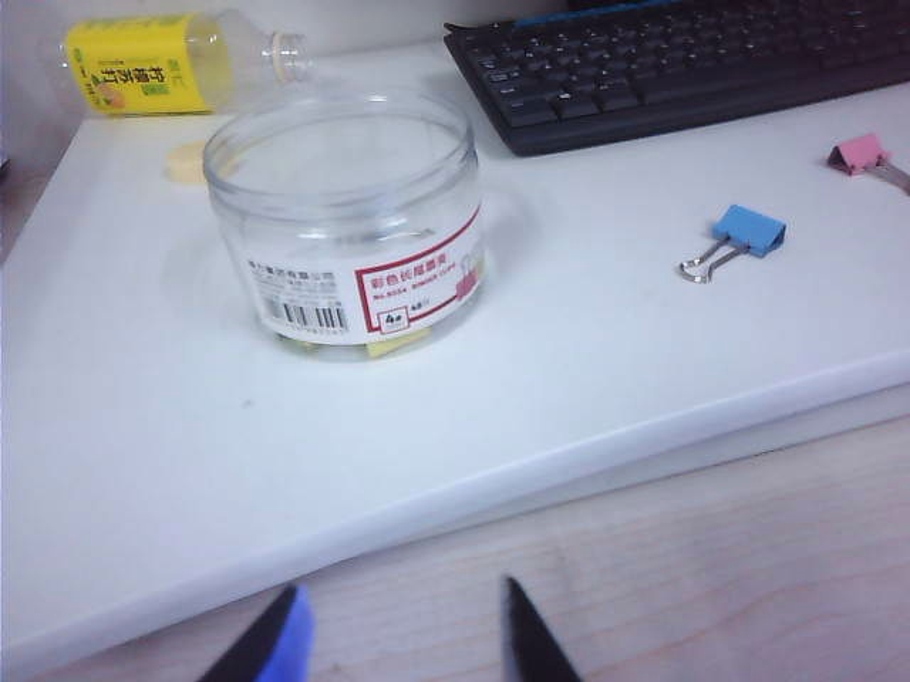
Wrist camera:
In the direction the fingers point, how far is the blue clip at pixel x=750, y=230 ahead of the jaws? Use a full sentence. Along the gripper's pointing direction, the blue clip at pixel x=750, y=230 lies ahead of the fingertips by 7.9 in.
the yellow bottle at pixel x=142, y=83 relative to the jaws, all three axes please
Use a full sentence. Reaching the yellow bottle at pixel x=142, y=83 means the fingers travel 8.1 in to the left, 0.9 in up and 15.2 in forward.
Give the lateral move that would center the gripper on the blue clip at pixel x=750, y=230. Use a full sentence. For the fingers to line up with the blue clip at pixel x=750, y=230, the hand should shift 5.0 in to the right.
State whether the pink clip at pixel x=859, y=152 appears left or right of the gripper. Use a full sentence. Relative to the end effector, the pink clip at pixel x=859, y=152 falls on the right.
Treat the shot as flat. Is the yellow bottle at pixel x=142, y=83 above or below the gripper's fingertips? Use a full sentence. In the shot, the yellow bottle at pixel x=142, y=83 is above the gripper's fingertips.
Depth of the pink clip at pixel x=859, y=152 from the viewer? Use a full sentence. In this image, the depth of the pink clip at pixel x=859, y=152 is roughly 12.3 in.
